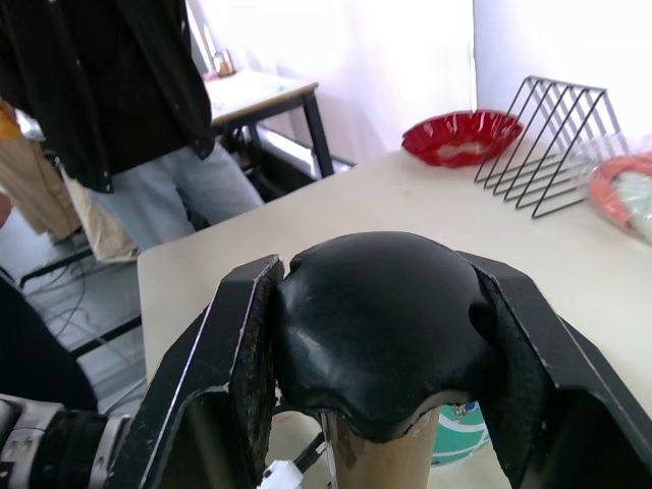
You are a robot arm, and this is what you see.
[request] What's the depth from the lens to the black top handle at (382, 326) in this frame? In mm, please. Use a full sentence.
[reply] From the viewpoint of this photo, the black top handle at (382, 326) is 65 mm away.
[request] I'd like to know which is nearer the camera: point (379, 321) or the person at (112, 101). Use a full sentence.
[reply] Comparing point (379, 321) and the person at (112, 101), the smaller distance from the camera belongs to point (379, 321).
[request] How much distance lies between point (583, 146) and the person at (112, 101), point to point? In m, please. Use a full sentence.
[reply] The direct distance between point (583, 146) and the person at (112, 101) works out to 0.989 m.
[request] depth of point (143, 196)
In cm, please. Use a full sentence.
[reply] The depth of point (143, 196) is 107.3 cm.
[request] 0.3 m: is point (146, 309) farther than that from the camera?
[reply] Yes
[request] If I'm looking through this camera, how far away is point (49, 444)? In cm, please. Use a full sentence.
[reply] The camera sees point (49, 444) at a depth of 30.0 cm.
